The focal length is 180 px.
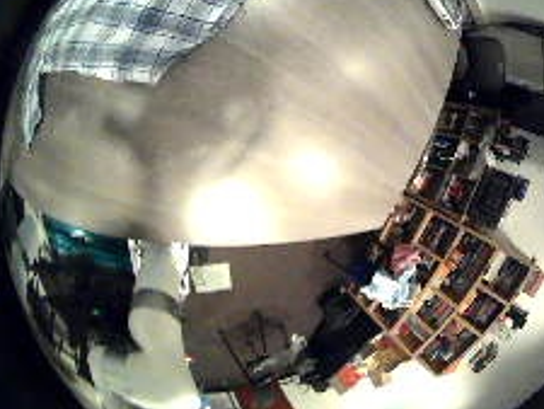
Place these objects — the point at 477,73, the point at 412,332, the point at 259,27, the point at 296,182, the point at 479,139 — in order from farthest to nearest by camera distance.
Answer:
1. the point at 412,332
2. the point at 479,139
3. the point at 477,73
4. the point at 296,182
5. the point at 259,27

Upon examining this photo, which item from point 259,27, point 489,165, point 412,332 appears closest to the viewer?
point 259,27

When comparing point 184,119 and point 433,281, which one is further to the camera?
point 433,281

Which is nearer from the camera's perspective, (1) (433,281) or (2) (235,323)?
(1) (433,281)

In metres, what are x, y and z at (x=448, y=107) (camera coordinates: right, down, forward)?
(1.875, -1.059, 1.175)

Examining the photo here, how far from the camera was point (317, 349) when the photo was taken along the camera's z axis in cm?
222.8

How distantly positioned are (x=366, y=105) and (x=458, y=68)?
1643 mm

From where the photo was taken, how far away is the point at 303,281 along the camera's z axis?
1.77 meters

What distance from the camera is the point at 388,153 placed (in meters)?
0.36

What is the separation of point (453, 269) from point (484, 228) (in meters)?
0.51

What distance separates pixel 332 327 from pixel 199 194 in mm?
2093

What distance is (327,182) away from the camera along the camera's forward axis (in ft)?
1.14

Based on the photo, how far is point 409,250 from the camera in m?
1.10

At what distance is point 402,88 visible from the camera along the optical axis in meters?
0.29

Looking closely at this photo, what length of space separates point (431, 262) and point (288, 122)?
201.3 centimetres

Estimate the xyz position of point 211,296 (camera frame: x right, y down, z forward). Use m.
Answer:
(-0.536, 0.763, 1.478)

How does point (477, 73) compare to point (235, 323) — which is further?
point (235, 323)

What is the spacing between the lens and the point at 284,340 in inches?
88.59

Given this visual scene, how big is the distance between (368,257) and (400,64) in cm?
210.4

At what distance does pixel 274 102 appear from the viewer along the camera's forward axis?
0.823ft

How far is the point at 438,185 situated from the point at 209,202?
2.22m

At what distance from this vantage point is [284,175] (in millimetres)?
313

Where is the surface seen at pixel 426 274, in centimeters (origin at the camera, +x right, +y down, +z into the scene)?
(159.7, 83.7, 143.9)
